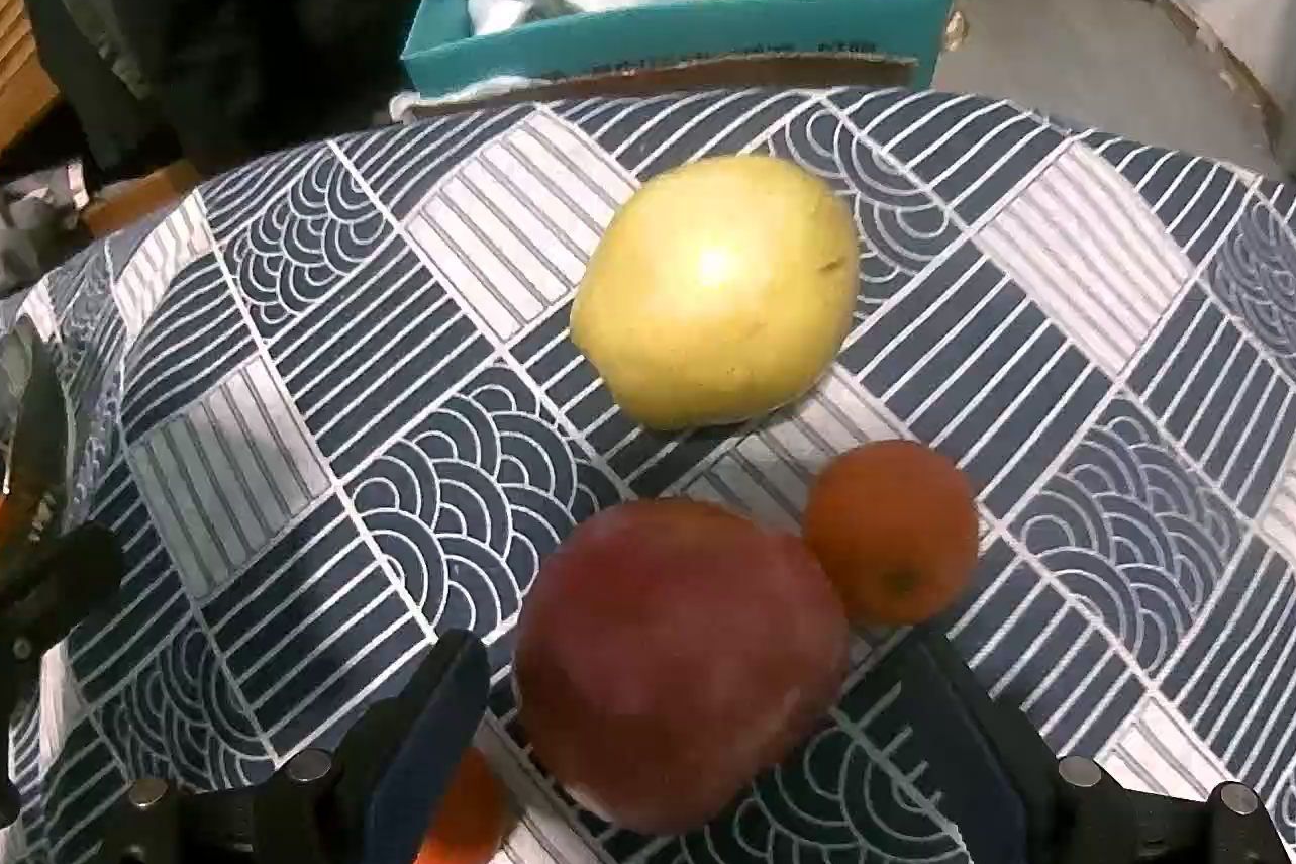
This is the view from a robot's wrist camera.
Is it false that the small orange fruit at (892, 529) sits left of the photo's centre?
yes
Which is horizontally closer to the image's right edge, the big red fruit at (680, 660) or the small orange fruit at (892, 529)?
the small orange fruit
